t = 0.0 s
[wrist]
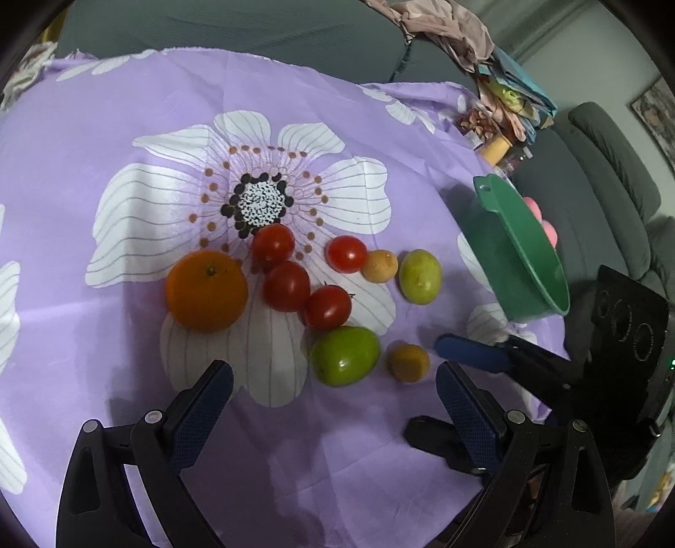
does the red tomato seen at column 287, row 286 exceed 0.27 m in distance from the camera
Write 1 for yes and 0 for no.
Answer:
0
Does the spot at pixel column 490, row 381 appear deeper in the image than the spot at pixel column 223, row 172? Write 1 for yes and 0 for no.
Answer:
1
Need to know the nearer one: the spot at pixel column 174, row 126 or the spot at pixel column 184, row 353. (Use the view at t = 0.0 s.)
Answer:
It's the spot at pixel column 184, row 353.
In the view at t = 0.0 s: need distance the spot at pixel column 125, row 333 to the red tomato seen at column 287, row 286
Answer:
Roughly 0.087 m.
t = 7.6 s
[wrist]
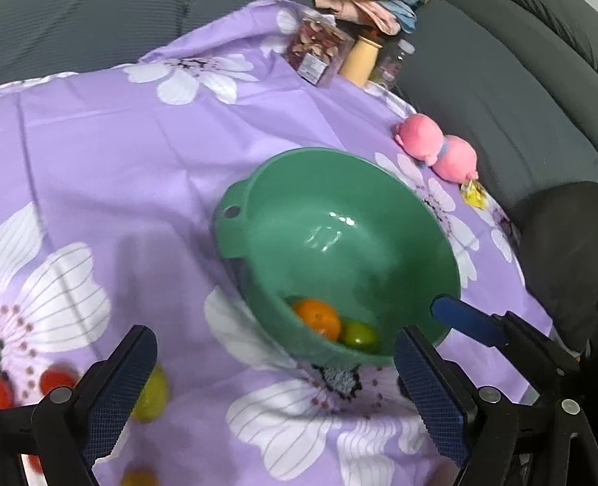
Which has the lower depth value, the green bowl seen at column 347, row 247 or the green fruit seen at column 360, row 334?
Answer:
The green fruit, by the look of it.
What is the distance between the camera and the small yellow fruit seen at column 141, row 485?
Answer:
The camera is 0.139 m from the small yellow fruit seen at column 141, row 485.
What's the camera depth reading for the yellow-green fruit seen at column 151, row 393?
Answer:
The depth is 0.172 m.
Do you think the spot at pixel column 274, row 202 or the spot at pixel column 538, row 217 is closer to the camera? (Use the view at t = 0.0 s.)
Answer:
The spot at pixel column 274, row 202 is nearer the lens.
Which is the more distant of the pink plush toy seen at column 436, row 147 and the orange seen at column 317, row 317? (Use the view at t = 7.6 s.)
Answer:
The pink plush toy is the farther one.
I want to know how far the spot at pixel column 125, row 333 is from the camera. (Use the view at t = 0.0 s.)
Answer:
Estimated at 0.083 m.
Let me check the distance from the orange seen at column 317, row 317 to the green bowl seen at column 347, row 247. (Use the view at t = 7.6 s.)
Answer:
approx 0.122 m
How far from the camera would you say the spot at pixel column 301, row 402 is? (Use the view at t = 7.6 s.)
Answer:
It's roughly 0.202 m from the lens.
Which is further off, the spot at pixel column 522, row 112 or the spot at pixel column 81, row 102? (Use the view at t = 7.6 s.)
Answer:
The spot at pixel column 522, row 112 is further.
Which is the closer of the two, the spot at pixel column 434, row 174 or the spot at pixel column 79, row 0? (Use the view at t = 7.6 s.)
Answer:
The spot at pixel column 79, row 0 is closer to the camera.
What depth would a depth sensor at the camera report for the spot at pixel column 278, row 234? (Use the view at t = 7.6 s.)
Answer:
Estimated at 0.308 m.
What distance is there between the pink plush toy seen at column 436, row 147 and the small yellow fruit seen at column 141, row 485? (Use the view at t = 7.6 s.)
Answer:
About 0.625 m apart.
